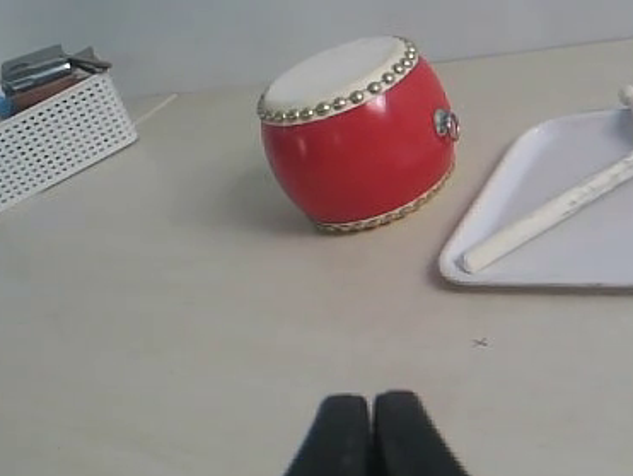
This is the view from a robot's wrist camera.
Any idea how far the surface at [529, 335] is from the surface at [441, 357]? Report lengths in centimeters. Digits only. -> 5.0
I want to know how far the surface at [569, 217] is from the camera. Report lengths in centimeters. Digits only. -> 51.8
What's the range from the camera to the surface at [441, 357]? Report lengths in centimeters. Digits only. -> 46.2
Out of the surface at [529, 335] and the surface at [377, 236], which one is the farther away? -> surface at [377, 236]
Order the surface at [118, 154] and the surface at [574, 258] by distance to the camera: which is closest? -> surface at [574, 258]
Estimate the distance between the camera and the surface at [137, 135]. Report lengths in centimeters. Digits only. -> 106.4
